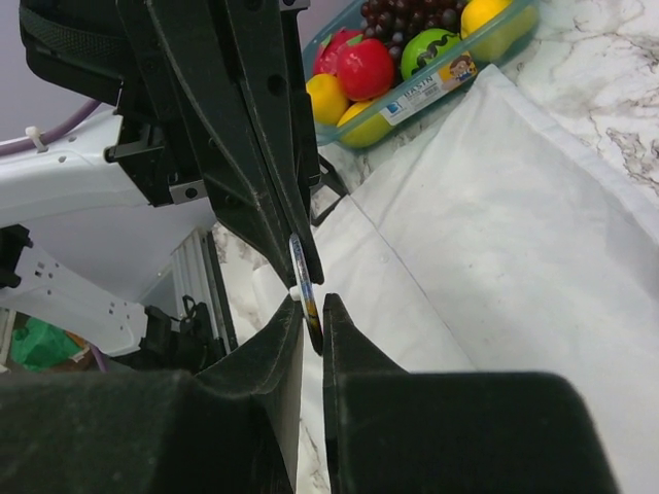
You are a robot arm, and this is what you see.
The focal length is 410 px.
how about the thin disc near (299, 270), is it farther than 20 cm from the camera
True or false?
false
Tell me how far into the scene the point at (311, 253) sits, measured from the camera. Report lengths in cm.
15.5 cm
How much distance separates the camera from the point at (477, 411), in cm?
3.2 cm
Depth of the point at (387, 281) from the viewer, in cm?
49.1 cm
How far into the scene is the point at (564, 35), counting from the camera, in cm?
46.9 cm
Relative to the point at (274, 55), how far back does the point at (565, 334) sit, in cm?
19.0 cm
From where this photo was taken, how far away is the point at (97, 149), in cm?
28.6 cm
